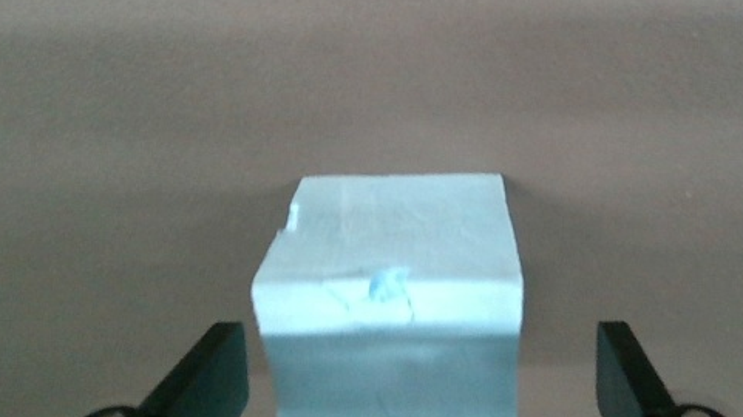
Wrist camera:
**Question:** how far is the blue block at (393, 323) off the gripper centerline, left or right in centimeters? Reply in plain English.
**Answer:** The arm's lateral step to align the jaws with the blue block at (393, 323) is 0.2 centimeters left.

